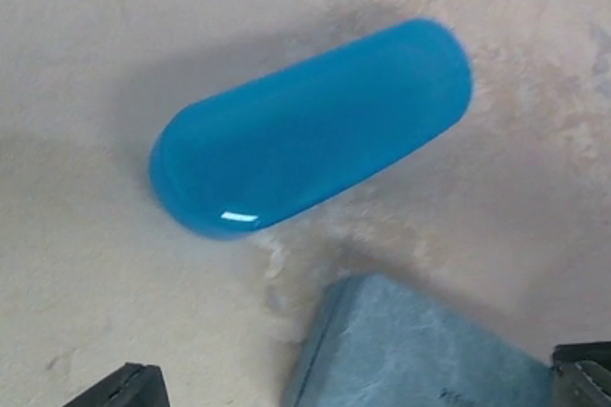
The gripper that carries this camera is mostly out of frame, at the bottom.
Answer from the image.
[request] How far is the glossy blue oval case at (257, 153) displaced sideways from the gripper fingers, in mm? Number only. Positive means left.
[reply] +38
[request] What is the remaining forward travel for the fingers to reach the glossy blue oval case at (257, 153), in mm? Number only.
[reply] 139
